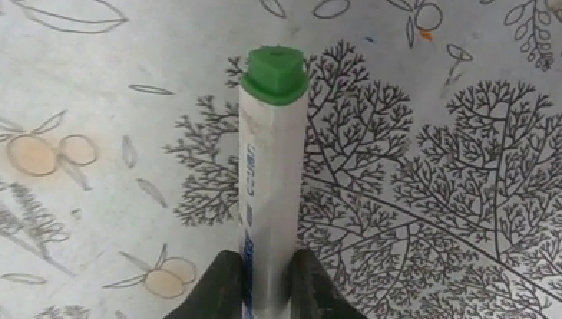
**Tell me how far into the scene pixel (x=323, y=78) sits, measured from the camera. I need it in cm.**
13.5

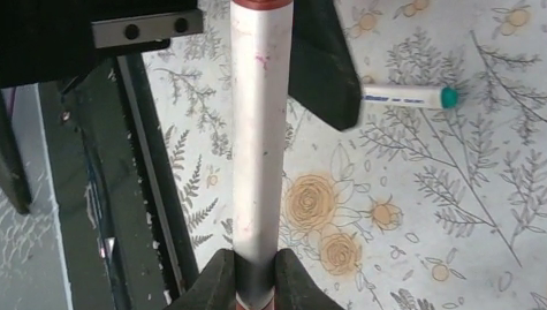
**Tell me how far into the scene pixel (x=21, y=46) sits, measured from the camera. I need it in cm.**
16.6

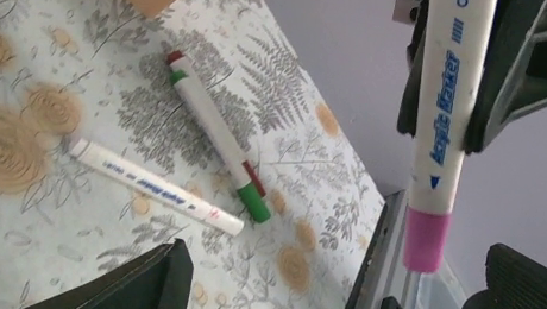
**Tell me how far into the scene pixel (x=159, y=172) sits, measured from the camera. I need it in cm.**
33.0

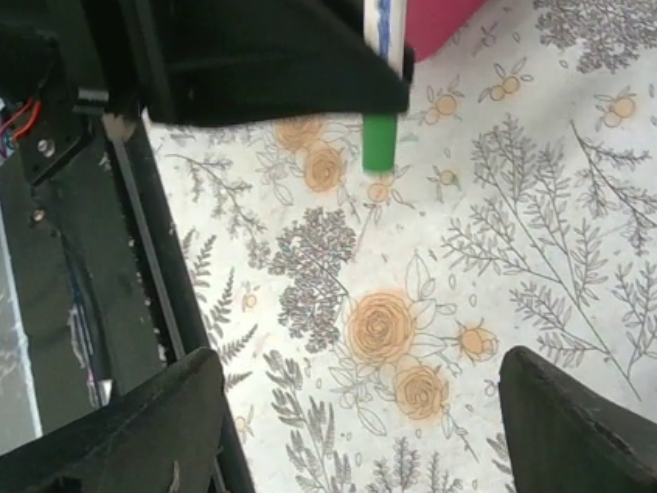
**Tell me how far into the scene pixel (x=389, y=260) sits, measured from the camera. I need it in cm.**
36.8

